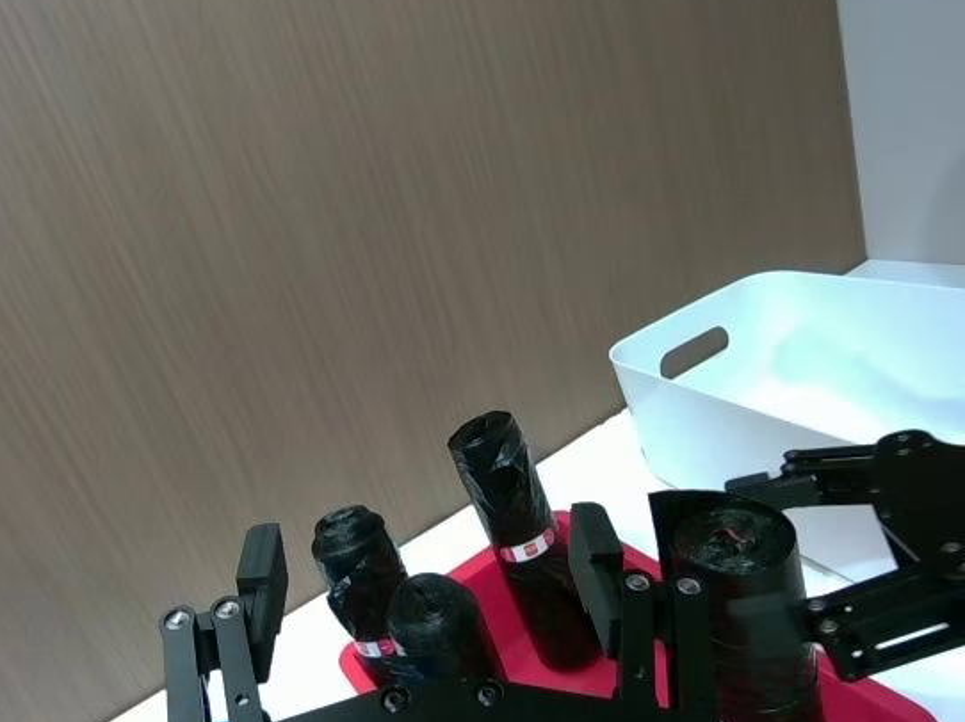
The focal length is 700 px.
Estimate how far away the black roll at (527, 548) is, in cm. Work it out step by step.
Physical size ≈ 16.2 cm
Edge pixels: (477, 418), (574, 667)
Size in the image = sqrt((574 - 477)^2 + (667 - 418)^2) = 267 px
Depth = focal length * physical size / size in the image = 700 * 16.2 / 267 = 42.5 cm
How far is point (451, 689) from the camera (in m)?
0.12
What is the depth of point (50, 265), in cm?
46.6
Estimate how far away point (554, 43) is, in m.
0.62
